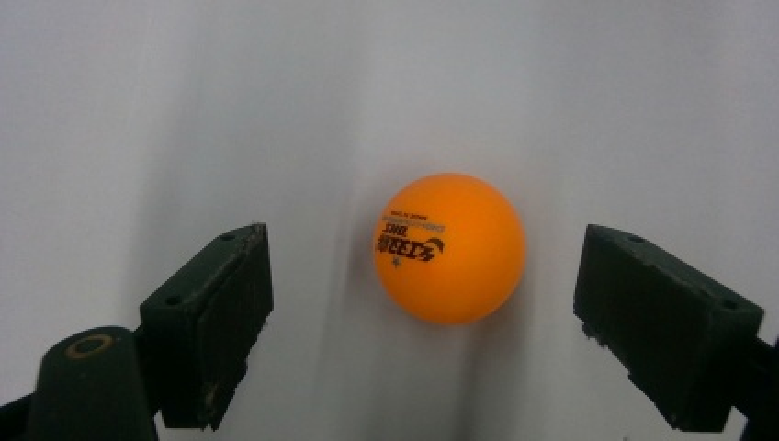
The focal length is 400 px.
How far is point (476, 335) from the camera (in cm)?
12.8
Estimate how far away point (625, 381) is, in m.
0.12
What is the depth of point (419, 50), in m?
0.14
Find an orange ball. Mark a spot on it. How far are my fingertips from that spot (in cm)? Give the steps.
Where the fingertips would meet: pixel (423, 247), depth ≈ 11.4 cm
Orange ball: pixel (451, 232), depth ≈ 9.2 cm
Ahead = object depth - fingertip depth = 9.2 - 11.4 = -2.2 cm
Right of the fingertips ≈ 0.5 cm
Down from the fingertips ≈ -0.5 cm
Total distance = √(ahead² + right² + down²) = √((-2.2)² + 0.5² + (-0.5)²) = 2.3 cm
